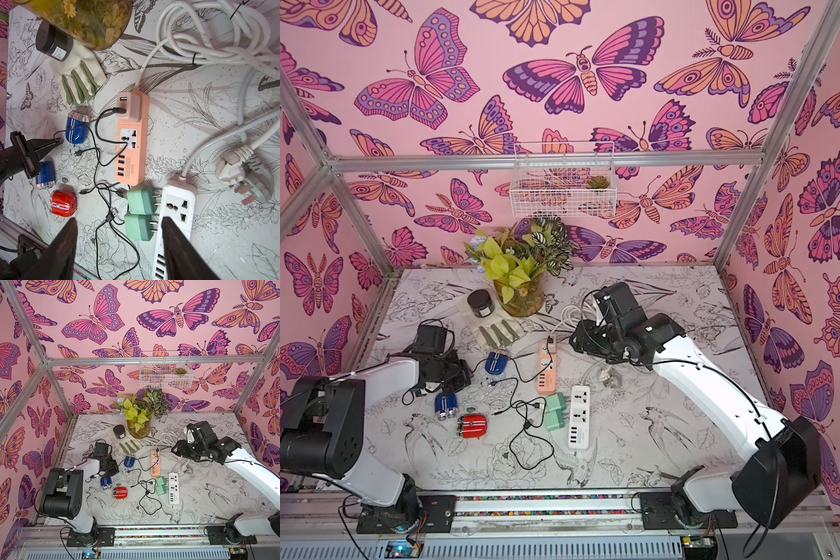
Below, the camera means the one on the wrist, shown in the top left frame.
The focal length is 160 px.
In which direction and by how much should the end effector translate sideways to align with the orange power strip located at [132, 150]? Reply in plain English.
Compared with the fingertips, the orange power strip located at [132, 150] sits off to the side by 21 millimetres to the right.
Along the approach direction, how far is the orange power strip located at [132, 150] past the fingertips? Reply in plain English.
Along the tool axis, the orange power strip located at [132, 150] sits beyond the tool tip by 183 millimetres.
